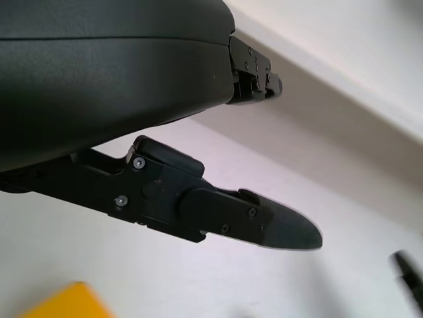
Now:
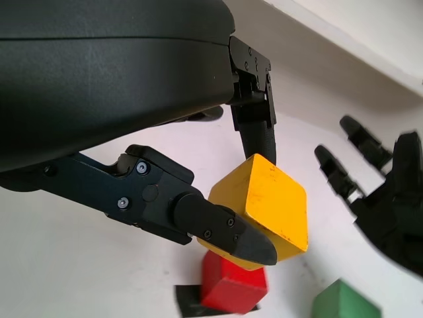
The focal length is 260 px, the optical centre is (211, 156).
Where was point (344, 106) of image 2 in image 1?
[422, 206]
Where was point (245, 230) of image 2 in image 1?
on the gripper
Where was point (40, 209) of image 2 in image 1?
[125, 256]
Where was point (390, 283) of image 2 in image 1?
out of view
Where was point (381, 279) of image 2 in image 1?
out of view
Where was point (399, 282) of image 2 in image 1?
out of view
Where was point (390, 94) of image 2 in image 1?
out of view
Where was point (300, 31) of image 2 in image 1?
[373, 127]
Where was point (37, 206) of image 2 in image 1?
[123, 253]
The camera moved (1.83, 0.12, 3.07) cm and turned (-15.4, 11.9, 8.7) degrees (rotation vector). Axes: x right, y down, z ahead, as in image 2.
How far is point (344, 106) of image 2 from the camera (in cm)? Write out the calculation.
Same point in image 1: (422, 206)
Lens distortion: small
Without the rotation = (422, 206) rotated by (15.4, -11.9, -8.7) degrees = (344, 109)
Shift in y = 109 - 106 = 3 px, too small to triangulate
Estimated depth ≈ 58.5 cm
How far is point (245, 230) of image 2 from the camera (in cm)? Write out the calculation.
Same point in image 1: it moves with the camera, so can't triangulate
Estimated depth ≈ 10.4 cm
